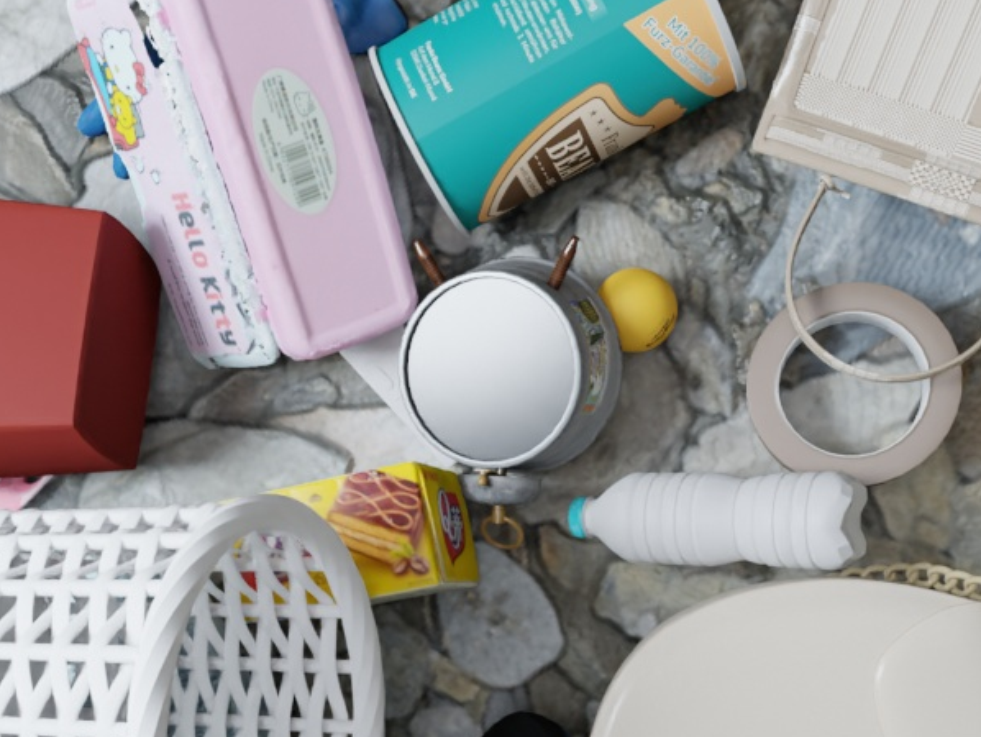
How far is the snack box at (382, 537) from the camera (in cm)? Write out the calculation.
Edge pixels: (272, 491), (477, 579)
True span ~ 11.0 cm
Span in the image = sqrt((477 - 272)**2 + (579 - 491)**2) = 223 px
Focal length ~ 1510 px
Depth = focal length * true span / span in the image = 1510 * 11.0 / 223 = 74.5 cm
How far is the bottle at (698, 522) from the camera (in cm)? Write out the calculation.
Edge pixels: (567, 520), (860, 520)
True span ~ 13.6 cm
Span in the image = 860 - 567 = 293 px
Depth = focal length * true span / span in the image = 1510 * 13.6 / 293 = 70.1 cm
